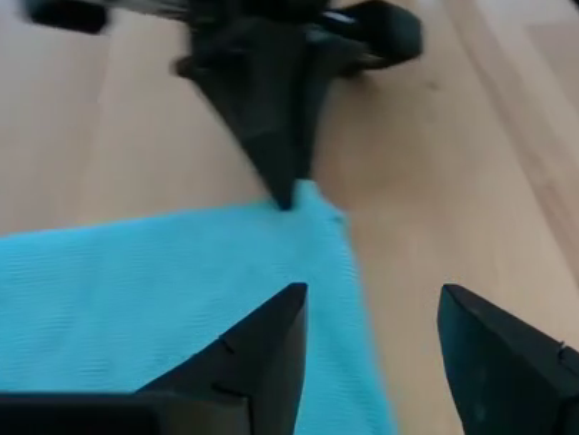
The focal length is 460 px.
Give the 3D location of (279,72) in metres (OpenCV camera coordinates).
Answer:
(-0.004, -0.062, 0.199)

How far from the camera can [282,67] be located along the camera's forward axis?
19.9 cm

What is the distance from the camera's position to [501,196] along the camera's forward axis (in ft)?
0.745

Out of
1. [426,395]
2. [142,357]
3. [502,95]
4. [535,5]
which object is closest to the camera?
[426,395]

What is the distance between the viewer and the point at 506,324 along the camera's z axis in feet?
0.254

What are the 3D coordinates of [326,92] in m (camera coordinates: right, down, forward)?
(0.018, -0.059, 0.220)

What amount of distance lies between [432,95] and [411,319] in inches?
5.79

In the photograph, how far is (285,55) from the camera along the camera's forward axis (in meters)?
0.198

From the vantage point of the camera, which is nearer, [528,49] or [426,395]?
[426,395]

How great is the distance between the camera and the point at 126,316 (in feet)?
0.697

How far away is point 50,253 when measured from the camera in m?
0.237

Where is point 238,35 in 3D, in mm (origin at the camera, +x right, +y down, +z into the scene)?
(-20, -71, 185)

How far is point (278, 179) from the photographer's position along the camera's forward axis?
0.217 meters

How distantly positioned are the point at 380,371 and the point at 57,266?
0.161 metres

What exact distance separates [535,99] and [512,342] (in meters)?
0.243

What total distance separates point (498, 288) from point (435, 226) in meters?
0.042

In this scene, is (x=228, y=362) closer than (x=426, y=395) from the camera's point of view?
Yes

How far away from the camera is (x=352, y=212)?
232 millimetres

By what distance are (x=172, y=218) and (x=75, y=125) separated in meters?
0.103

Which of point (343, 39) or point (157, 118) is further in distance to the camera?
point (157, 118)

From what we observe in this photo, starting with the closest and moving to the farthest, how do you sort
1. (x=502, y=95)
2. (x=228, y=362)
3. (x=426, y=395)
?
1. (x=228, y=362)
2. (x=426, y=395)
3. (x=502, y=95)

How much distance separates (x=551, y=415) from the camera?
57 millimetres

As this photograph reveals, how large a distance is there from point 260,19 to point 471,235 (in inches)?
5.31
